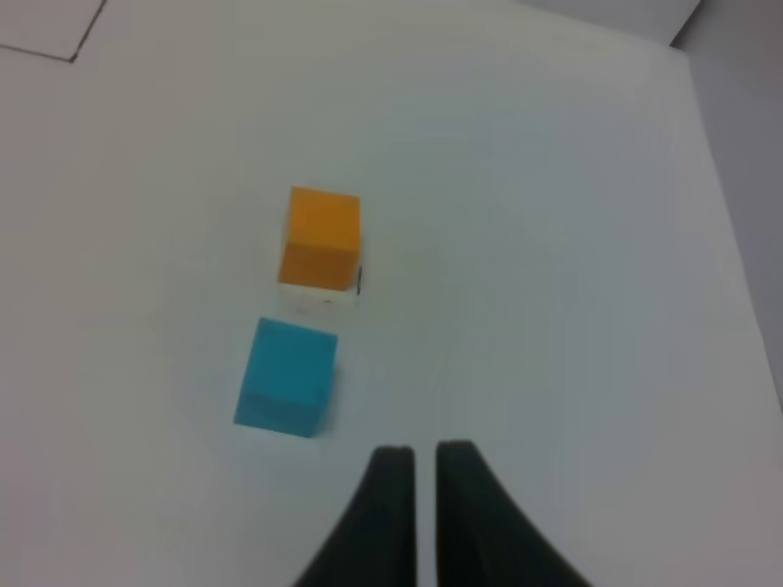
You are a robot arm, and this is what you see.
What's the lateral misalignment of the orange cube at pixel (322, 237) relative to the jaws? Just about 3.3 cm left.
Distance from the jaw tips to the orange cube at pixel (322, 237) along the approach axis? About 28.9 cm.
